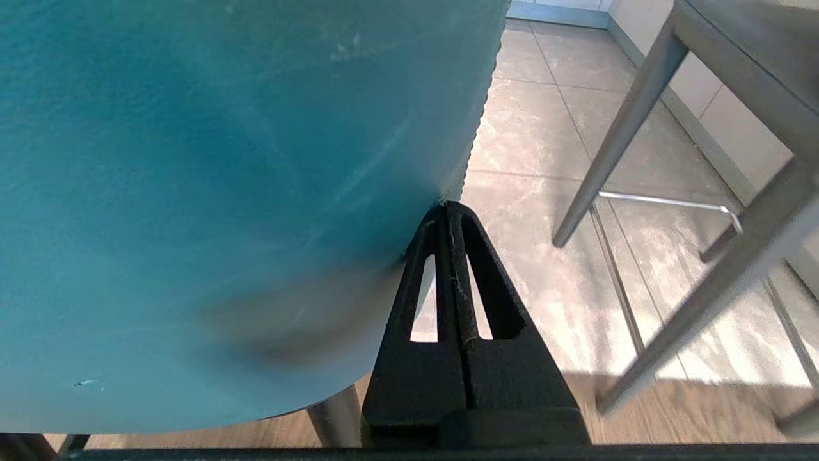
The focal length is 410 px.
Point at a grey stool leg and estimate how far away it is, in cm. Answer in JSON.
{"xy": [669, 50], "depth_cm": 68.9}
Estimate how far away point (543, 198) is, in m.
1.20
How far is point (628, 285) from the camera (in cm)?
100.7
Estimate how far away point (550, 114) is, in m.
1.54
